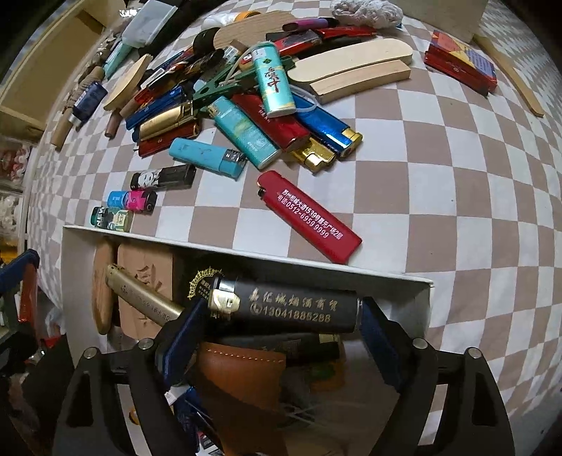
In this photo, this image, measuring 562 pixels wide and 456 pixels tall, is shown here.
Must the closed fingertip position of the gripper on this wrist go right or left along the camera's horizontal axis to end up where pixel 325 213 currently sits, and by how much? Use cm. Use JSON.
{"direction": "right", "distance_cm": 2.4}

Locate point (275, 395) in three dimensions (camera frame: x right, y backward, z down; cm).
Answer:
(-0.4, -9.5, 8.2)

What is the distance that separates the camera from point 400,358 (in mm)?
61

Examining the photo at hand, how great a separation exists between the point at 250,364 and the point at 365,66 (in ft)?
0.754

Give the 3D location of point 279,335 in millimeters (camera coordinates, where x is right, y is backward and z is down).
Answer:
(-2, -109, 51)

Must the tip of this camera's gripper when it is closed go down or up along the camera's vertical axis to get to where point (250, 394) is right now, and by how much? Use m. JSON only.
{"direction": "down", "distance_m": 0.044}

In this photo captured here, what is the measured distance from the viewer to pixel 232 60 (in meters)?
0.143

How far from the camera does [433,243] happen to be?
0.118 meters

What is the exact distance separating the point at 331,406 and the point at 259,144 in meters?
0.196

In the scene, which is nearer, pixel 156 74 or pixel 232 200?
pixel 232 200

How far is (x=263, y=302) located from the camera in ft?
0.341

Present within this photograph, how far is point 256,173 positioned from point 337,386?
0.157 metres

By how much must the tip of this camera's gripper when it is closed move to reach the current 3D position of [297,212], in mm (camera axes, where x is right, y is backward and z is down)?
(8, -3, -54)

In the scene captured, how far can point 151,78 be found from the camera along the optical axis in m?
0.182

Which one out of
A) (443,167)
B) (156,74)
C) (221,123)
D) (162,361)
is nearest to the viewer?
(162,361)

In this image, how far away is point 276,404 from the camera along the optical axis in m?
0.095

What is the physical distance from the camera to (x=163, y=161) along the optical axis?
17.8 centimetres

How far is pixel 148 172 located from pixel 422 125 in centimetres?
23.9

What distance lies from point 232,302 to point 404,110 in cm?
18.3

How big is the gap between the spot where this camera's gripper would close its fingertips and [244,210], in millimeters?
67

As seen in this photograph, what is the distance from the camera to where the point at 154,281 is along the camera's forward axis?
0.401 feet

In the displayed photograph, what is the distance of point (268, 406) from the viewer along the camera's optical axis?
94 mm

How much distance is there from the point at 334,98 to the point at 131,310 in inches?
8.93

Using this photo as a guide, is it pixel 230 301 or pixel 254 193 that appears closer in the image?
pixel 230 301

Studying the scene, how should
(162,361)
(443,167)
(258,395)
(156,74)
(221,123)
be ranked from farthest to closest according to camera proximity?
(156,74)
(221,123)
(443,167)
(258,395)
(162,361)

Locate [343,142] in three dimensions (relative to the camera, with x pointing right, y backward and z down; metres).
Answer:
(0.040, -0.130, -0.066)

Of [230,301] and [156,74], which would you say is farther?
[156,74]
